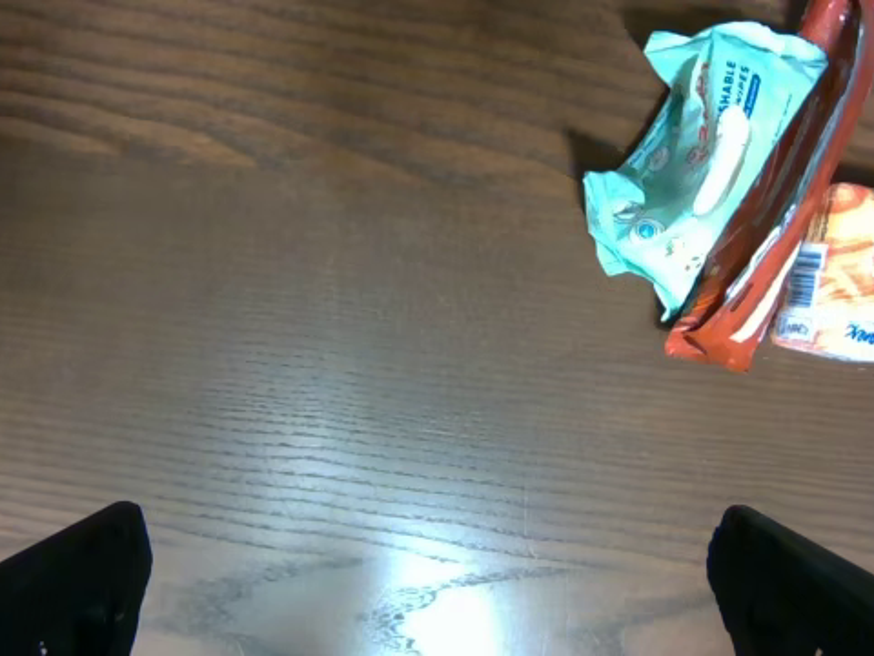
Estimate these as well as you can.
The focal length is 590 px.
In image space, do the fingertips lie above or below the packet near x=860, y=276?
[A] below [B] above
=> [A]
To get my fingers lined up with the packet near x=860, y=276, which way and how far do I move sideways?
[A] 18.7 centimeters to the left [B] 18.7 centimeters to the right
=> [B]
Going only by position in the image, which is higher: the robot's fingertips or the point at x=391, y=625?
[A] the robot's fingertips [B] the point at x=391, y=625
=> [A]
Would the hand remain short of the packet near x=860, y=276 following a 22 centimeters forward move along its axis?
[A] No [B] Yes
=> [A]
